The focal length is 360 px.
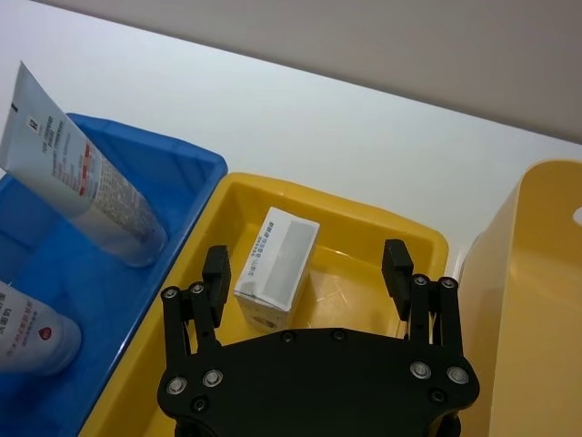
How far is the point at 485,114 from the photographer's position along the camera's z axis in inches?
14.97

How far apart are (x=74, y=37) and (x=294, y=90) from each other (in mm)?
321

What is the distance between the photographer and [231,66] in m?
0.445

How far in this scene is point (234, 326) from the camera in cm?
29.0

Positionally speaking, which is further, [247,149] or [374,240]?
[247,149]

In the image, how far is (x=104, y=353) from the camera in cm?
28.8

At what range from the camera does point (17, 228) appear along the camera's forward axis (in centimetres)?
31.0

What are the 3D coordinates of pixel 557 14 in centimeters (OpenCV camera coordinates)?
(20.8, -16.0, 27.8)

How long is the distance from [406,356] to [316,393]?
1.21 inches

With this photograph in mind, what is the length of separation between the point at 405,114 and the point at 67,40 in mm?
453

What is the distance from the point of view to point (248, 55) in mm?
459

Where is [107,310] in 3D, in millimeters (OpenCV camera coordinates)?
(-158, 80, 304)

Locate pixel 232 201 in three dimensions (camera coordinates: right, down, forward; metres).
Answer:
(-0.048, -0.013, 0.287)

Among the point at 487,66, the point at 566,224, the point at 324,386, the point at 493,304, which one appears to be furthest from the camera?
the point at 487,66

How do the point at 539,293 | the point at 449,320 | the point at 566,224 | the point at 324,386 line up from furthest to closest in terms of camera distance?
the point at 539,293, the point at 566,224, the point at 449,320, the point at 324,386

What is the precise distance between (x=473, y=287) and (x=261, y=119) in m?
0.269

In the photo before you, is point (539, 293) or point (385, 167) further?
point (385, 167)

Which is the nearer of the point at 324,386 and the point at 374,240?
the point at 324,386

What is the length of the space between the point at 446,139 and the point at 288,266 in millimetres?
259

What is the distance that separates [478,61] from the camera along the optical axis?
336mm

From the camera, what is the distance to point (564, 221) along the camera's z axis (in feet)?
0.828

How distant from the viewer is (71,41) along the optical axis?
0.477 meters

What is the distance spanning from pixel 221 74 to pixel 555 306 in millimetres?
418
